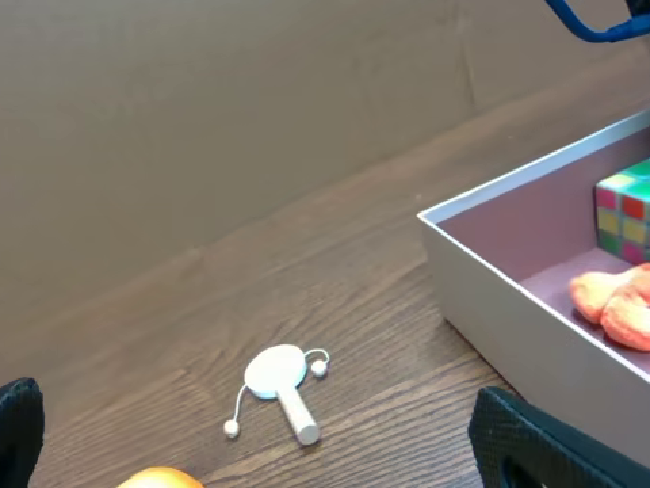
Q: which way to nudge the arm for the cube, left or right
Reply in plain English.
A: With respect to the fingers, the cube is located on the right.
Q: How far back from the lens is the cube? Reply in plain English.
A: Measured from the camera, the cube is 270 mm away.
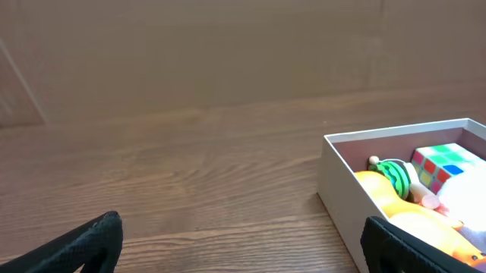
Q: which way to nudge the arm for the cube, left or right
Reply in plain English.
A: With respect to the fingers, the cube is located on the right.
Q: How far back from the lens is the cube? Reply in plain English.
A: Measured from the camera, the cube is 295 mm away.
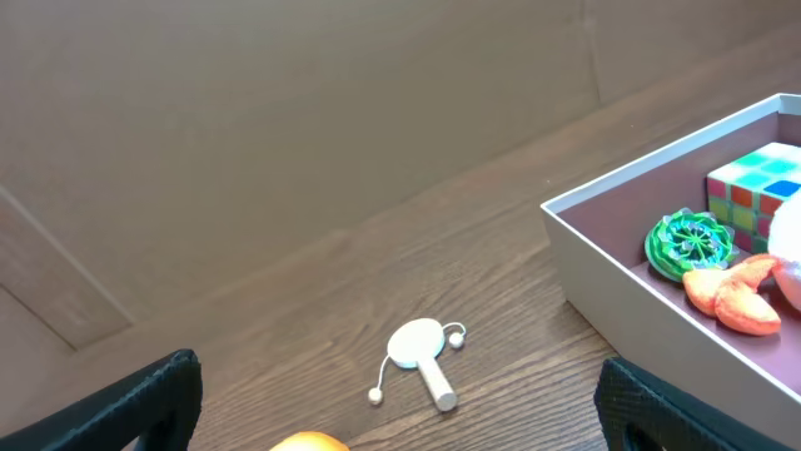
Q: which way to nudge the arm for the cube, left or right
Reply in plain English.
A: With respect to the fingers, the cube is located on the right.
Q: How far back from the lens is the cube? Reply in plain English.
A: Measured from the camera, the cube is 275 mm away.
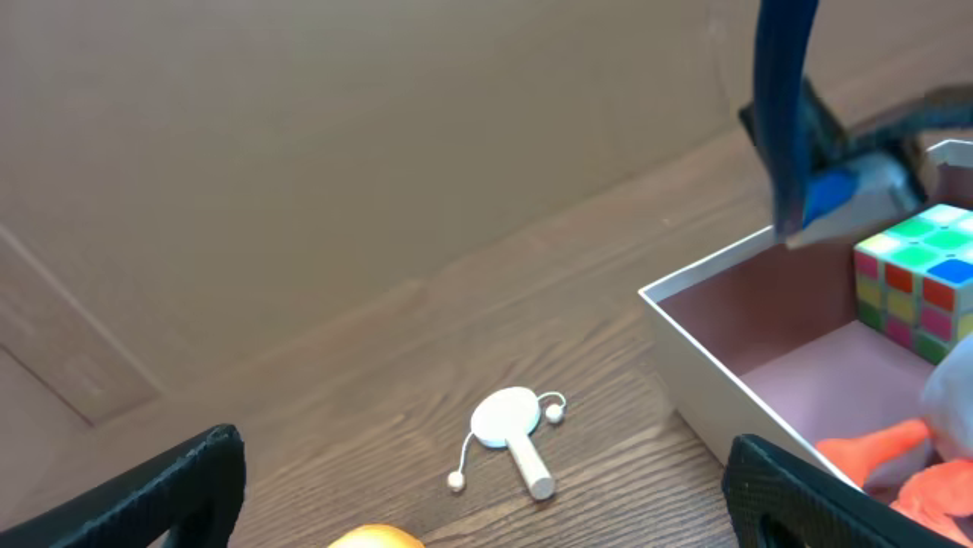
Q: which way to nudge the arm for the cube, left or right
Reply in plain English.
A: With respect to the fingers, the cube is located on the right.
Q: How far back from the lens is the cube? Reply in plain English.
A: Measured from the camera, the cube is 249 mm away.
